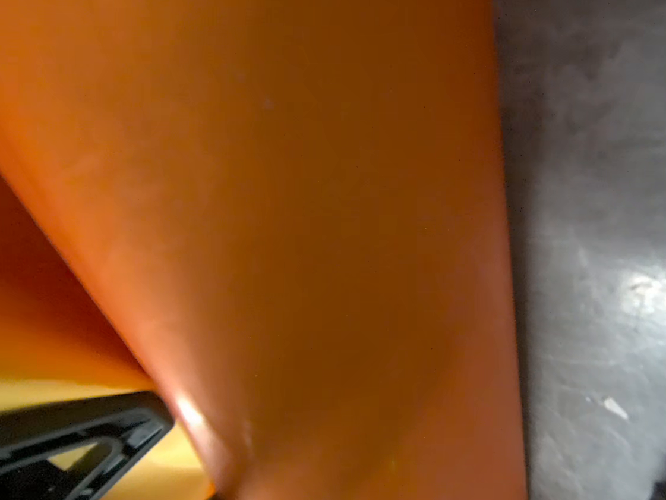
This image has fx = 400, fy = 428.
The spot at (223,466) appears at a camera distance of 8.2 centimetres.
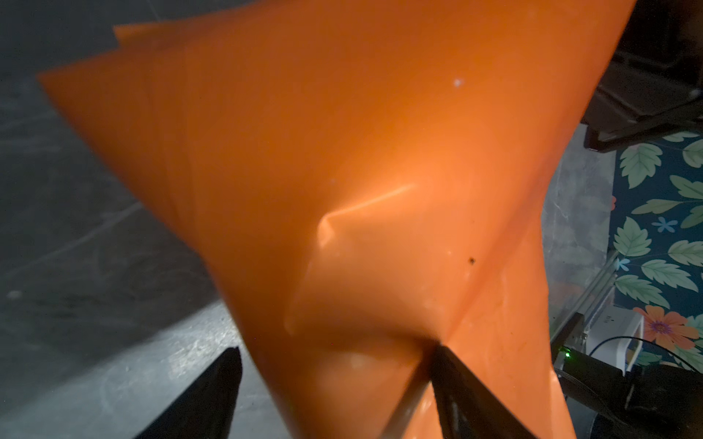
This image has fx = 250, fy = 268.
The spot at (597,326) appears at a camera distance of 46.2 centimetres.
